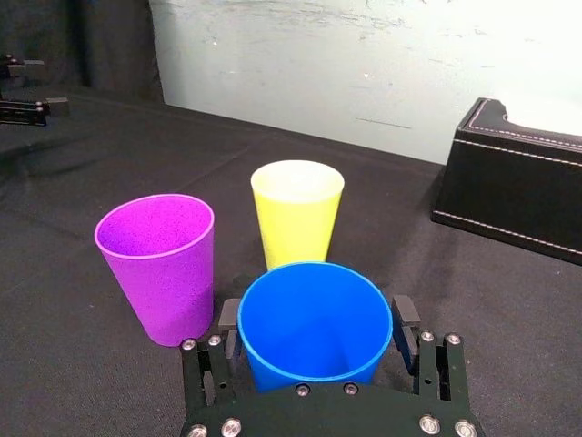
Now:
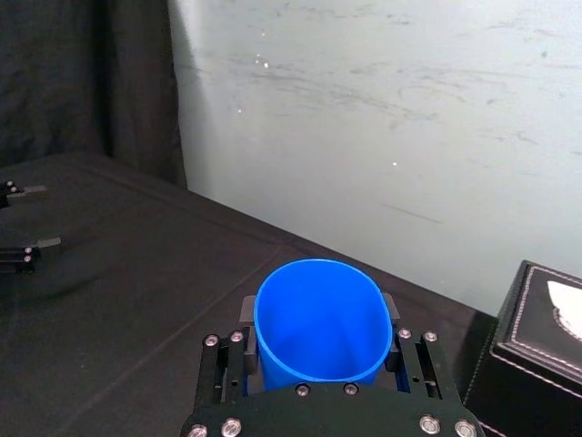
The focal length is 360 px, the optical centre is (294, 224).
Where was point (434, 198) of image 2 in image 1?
[403, 104]
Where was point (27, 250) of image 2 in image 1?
[38, 103]
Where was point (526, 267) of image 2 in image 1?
[481, 100]
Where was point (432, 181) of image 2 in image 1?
[401, 87]
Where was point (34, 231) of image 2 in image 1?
[28, 134]
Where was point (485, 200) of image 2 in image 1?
[449, 99]
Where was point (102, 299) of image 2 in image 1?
[107, 171]
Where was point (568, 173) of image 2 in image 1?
[519, 60]
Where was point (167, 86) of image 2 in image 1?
[142, 15]
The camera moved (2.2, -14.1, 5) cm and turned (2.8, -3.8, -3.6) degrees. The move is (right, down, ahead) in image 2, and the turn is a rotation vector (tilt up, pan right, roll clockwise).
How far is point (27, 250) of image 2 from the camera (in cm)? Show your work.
Match in image 1: (38, 103)
Lens distortion: small
Corrected for the turn = (38, 103) rotated by (-2.8, 3.8, 3.6) degrees = (83, 113)
Parallax in y = 113 - 250 = -137 px
Pixels from centre = 113 - 224 = -111 px
Depth = (focal length * move down - pixels from centre * move ahead) / parallax = (360 * (-14.1) - (-111) * 5) / (-137) = (-5076 - (-555)) / (-137) = -4521 / (-137) = 33.0 cm
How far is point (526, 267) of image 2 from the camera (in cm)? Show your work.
Match in image 1: (481, 100)
Lens distortion: small
Corrected for the turn = (481, 100) rotated by (-2.8, 3.8, 3.6) degrees = (516, 128)
Parallax in y = 128 - 267 = -139 px
Pixels from centre = 128 - 224 = -96 px
Depth = (focal length * move down - pixels from centre * move ahead) / parallax = (360 * (-14.1) - (-96) * 5) / (-139) = (-5076 - (-480)) / (-139) = -4596 / (-139) = 33.1 cm
